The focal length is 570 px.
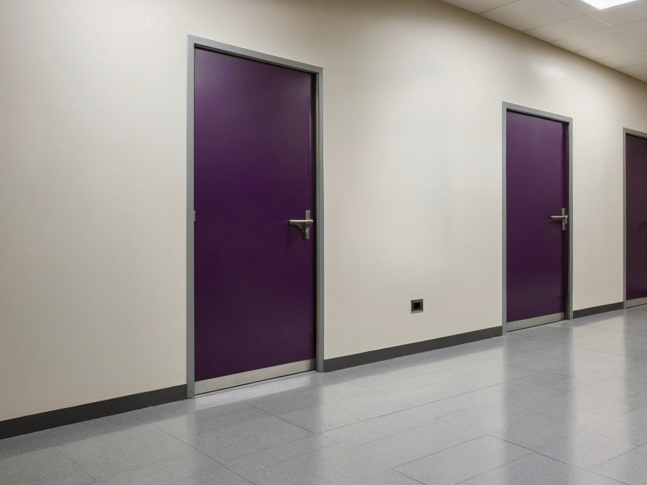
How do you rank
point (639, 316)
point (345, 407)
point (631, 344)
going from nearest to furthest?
point (345, 407)
point (631, 344)
point (639, 316)

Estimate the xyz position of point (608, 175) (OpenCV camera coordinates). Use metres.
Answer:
(3.36, -0.78, 6.61)

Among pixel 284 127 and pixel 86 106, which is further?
pixel 284 127

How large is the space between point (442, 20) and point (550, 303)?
9.93 feet

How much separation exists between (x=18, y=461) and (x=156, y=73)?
205cm

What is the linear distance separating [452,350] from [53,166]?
10.5ft

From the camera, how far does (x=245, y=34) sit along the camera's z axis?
357cm

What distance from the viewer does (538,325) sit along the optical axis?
565cm

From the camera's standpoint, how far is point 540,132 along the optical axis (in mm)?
5657

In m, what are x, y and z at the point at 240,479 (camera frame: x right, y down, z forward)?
(-0.33, 0.93, 2.23)

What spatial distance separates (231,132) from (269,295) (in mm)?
1074

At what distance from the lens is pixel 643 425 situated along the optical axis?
2.82 m

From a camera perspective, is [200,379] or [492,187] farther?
[492,187]

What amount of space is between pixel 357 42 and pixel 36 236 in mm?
2551

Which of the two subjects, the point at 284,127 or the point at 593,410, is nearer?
the point at 593,410

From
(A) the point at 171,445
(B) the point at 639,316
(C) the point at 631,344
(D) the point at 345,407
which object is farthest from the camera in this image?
(B) the point at 639,316

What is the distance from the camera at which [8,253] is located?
2.74 meters

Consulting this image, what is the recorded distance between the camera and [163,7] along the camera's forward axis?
3217mm

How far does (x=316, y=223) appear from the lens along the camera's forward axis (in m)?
3.92

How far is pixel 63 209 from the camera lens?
114 inches

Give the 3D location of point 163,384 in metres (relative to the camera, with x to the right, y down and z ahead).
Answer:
(-0.91, 0.80, 3.24)

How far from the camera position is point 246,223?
3.61 meters

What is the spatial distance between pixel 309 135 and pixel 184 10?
111 cm
